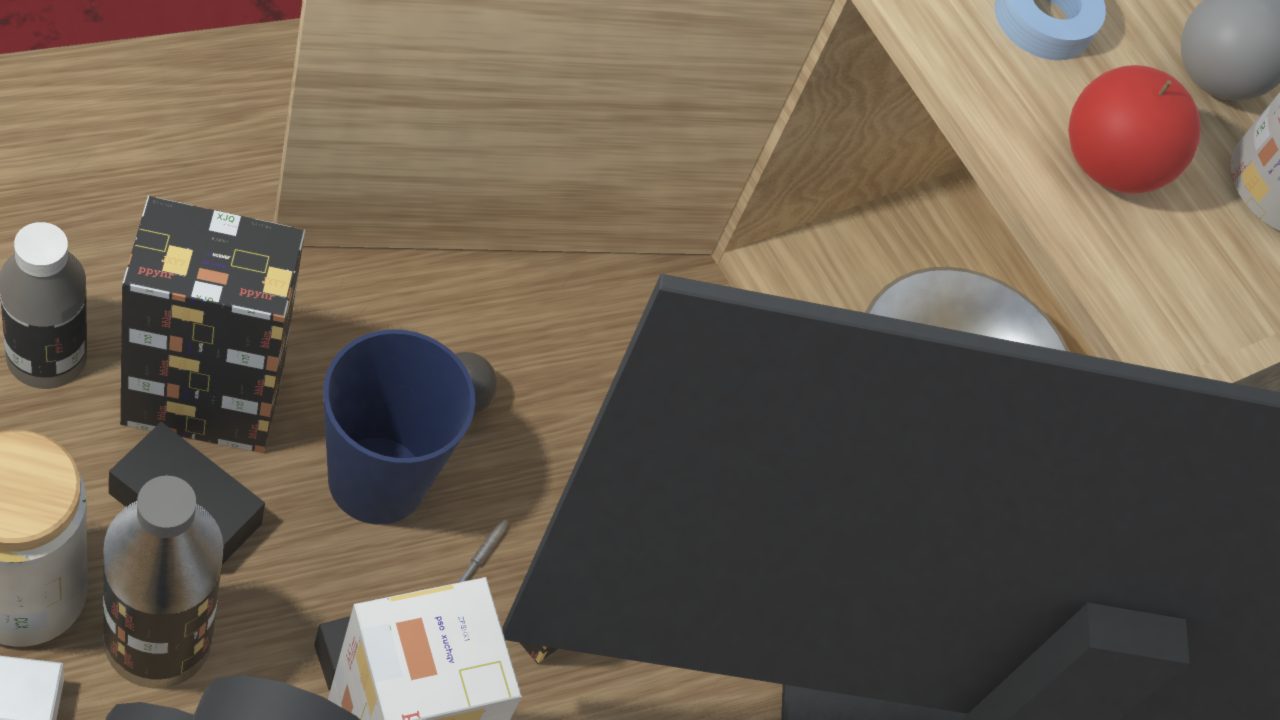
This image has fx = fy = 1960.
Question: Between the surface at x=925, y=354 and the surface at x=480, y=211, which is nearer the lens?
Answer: The surface at x=925, y=354

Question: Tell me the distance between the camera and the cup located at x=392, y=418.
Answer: 1263mm

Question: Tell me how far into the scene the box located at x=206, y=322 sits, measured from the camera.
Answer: 1130mm

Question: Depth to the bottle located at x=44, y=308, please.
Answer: 1168mm

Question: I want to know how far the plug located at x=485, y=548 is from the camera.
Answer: 1255mm

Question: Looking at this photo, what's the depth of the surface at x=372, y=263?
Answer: 1350mm

